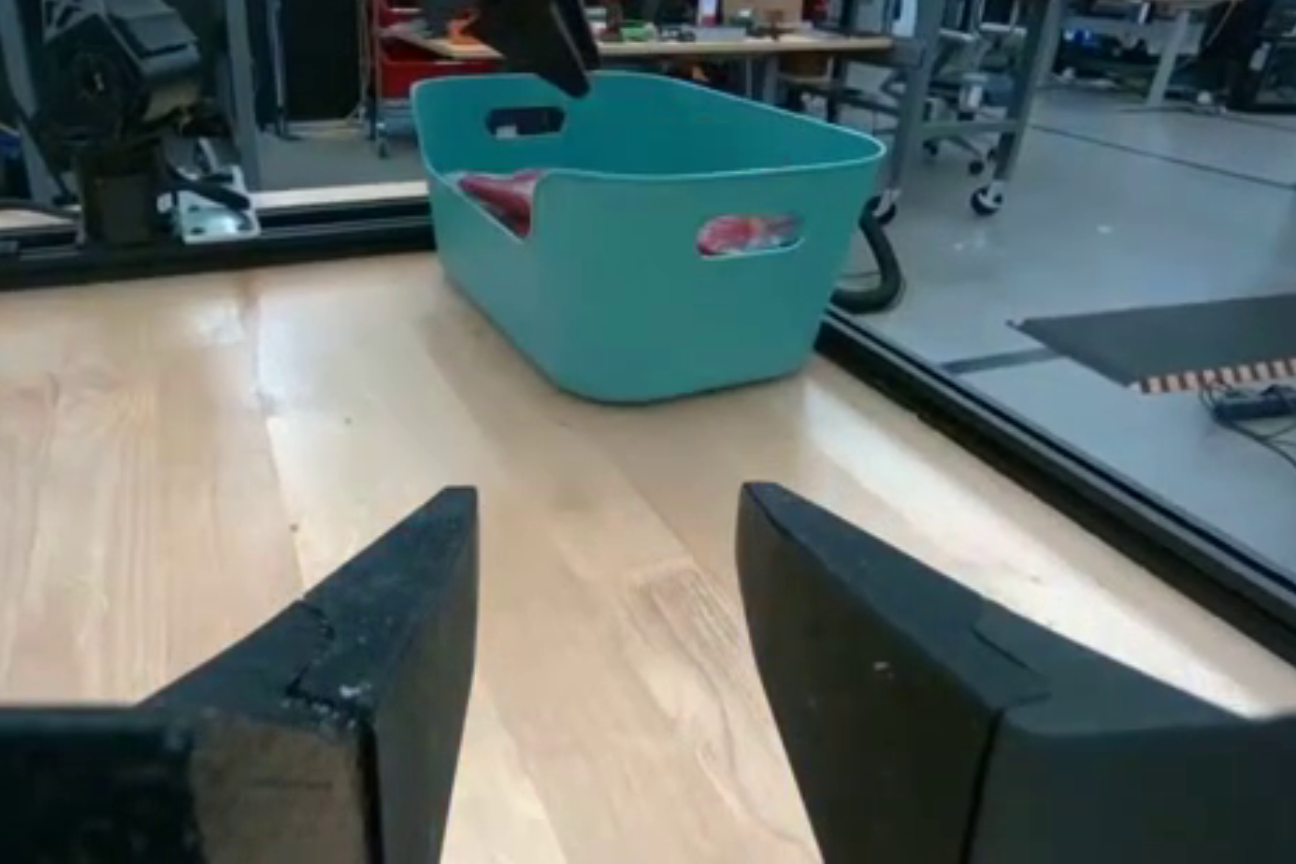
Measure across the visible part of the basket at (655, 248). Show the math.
Physical span ≈ 23.9 cm
Edges: (427, 181), (830, 294)
Span in pixels = √((830 − 427)² + (294 − 181)²) = 419 px
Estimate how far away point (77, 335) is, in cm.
50.2
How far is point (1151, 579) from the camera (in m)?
0.336
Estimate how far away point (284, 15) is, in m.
3.935
